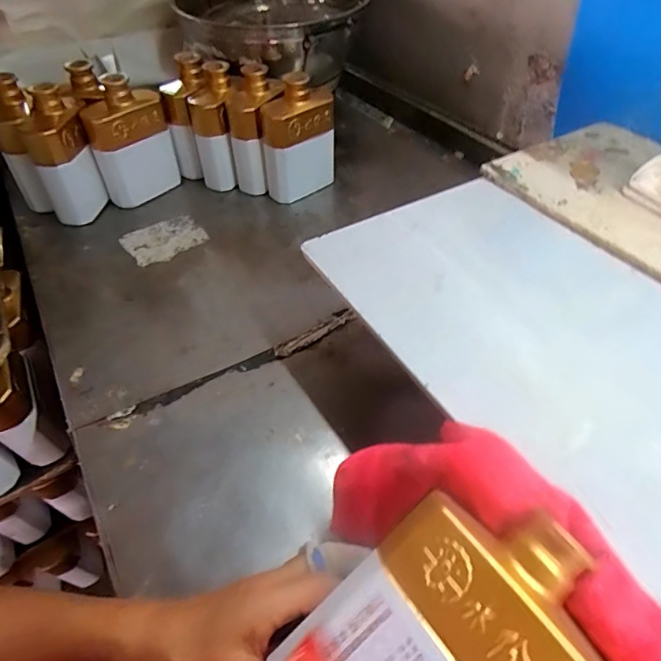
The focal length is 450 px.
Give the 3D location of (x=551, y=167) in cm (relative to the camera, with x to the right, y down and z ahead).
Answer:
(24.5, -18.0, 49.9)

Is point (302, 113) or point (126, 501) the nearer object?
point (126, 501)

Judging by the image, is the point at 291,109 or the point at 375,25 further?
the point at 375,25

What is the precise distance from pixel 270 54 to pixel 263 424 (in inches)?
21.67

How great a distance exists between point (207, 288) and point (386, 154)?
41.2 cm

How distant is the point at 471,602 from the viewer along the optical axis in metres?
0.208

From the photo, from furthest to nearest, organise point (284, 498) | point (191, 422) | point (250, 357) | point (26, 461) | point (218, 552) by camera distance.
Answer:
point (26, 461) > point (250, 357) > point (191, 422) > point (284, 498) > point (218, 552)

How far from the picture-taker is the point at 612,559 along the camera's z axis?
0.222 metres

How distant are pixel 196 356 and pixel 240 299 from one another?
9.7 centimetres

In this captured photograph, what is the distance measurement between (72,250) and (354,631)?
60.3cm

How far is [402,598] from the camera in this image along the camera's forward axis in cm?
22.2

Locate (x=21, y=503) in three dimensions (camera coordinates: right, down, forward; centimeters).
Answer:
(-44.2, 24.8, 64.5)

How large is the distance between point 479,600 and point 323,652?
0.084 m

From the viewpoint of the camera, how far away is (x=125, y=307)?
56.3 centimetres

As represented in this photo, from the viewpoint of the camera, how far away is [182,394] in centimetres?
47.2

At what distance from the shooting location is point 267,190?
2.337ft

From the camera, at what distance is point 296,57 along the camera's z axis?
2.232 ft

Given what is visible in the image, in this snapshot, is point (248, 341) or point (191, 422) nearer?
point (191, 422)

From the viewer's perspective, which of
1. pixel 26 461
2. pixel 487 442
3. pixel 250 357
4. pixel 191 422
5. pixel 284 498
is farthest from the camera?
pixel 26 461

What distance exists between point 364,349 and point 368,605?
306 millimetres

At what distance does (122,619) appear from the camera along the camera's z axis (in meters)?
0.275

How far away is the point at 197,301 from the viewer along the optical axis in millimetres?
566

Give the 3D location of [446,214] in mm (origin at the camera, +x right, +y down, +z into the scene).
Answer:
(117, -117, 458)
